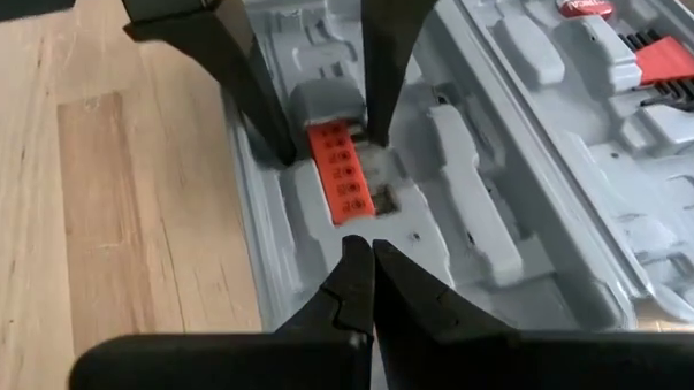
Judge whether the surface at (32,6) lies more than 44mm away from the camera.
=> Yes.
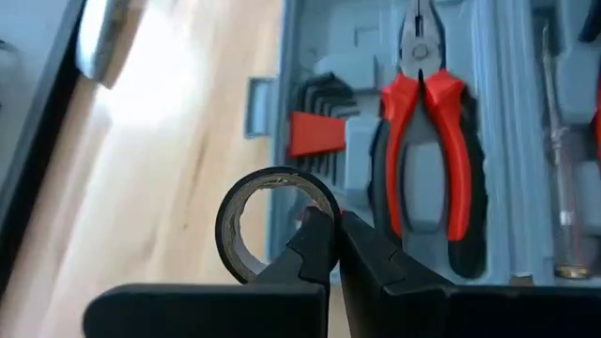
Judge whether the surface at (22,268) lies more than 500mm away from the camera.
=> No.
